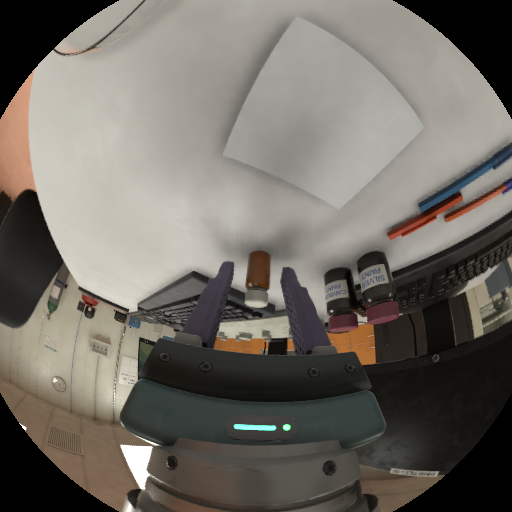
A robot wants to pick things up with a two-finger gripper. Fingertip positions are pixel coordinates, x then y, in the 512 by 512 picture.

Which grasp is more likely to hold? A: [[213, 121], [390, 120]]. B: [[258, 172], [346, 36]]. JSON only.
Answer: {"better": "B", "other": "finger_hits_object"}

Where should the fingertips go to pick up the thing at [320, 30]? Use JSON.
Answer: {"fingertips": [[271, 178], [386, 71]]}

